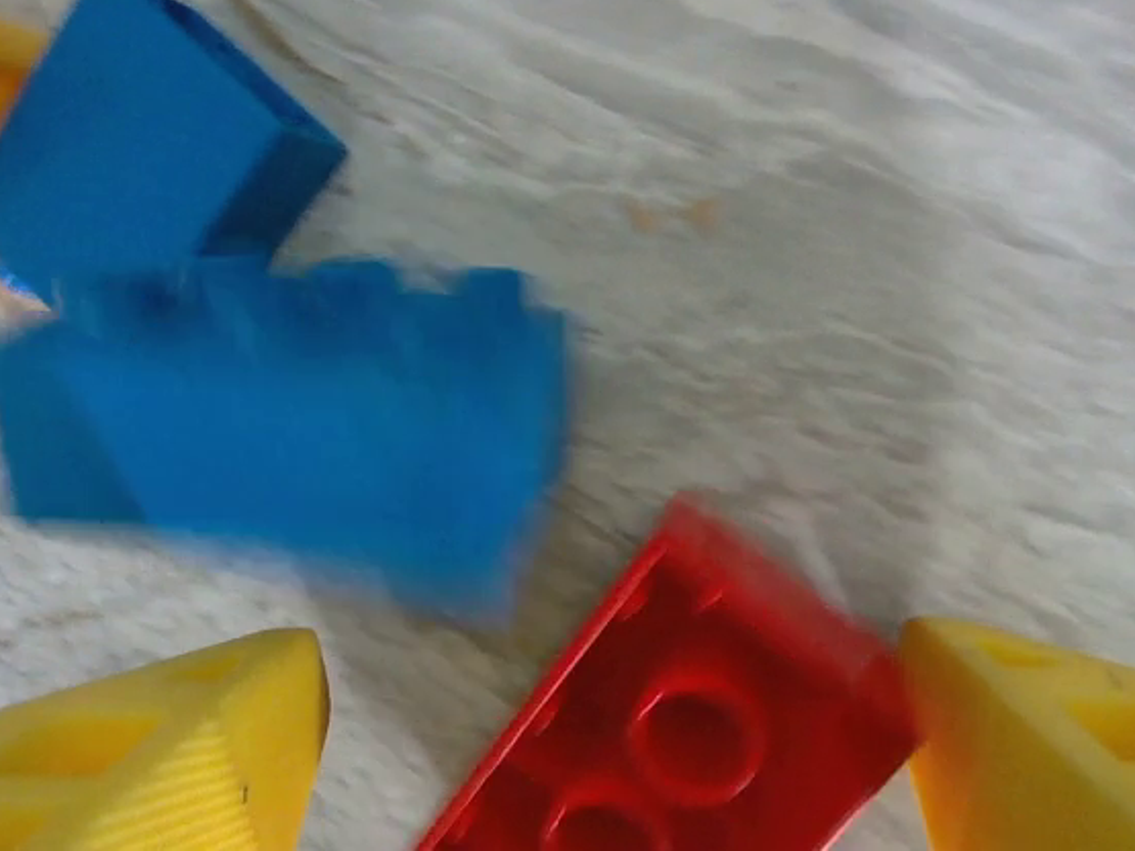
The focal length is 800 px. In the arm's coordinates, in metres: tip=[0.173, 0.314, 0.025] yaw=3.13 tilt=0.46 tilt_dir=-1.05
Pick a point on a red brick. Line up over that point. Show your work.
Red brick: pixel (682, 729)
Going straight down, the gripper lands at: (611, 663)
Error right in the image ≈ 0.009 m
Error up in the image ≈ -0.006 m
Image right, in the arm's axes = (cos(yaw), sin(yaw)) = (cos(3.13), sin(3.13)) = (-1.000, 0.012)
Image up, in the arm's axes = (-sin(yaw), cos(yaw)) = (-0.012, -1.000)
Move = error right × image right + error up × image up = 0.009 × (-1.000, 0.012) + (-0.006) × (-0.012, -1.000) = (-0.009, 0.006) m
New position = tip + move = (0.173, 0.314) + (-0.009, 0.006) = (0.164, 0.320) m
Distance to move = √((-0.009)² + 0.006²) = 0.011 m
Already lined up (within 0.02 m)? 0.011 < 0.02, so yes
